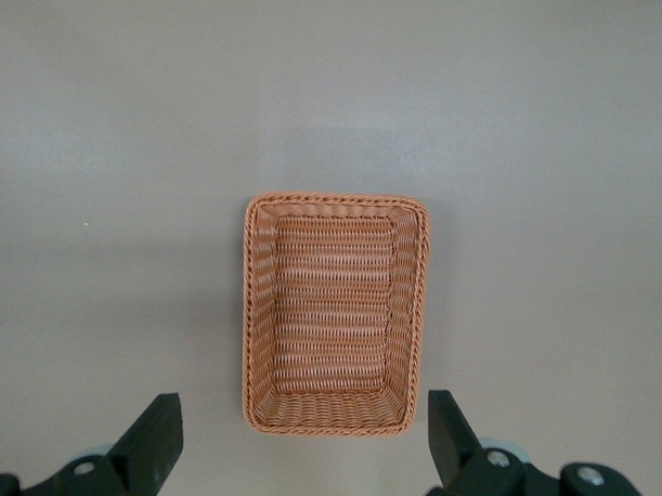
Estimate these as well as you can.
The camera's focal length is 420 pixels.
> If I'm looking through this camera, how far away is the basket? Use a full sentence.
Relative to the camera, the basket sits at a depth of 24.7 inches.
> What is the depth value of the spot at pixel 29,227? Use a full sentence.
The spot at pixel 29,227 has a depth from the camera of 23.9 inches.
